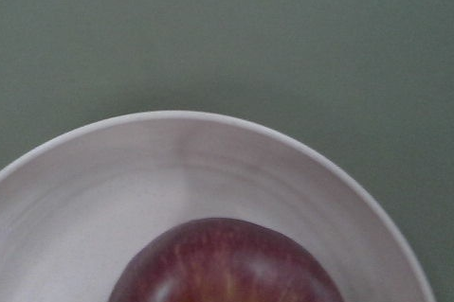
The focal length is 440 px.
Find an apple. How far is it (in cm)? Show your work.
Pixel: (208, 266)
Endpoints: (126, 266), (321, 266)
Apparent size = 321 - 126 = 195 px
Real size ≈ 6.6 cm
Distance from the camera = focal length · real size / apparent size = 440 · 6.6 / 195 = 14.9 cm
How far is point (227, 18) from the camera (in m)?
0.200
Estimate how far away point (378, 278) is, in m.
0.167
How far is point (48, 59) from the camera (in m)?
0.196
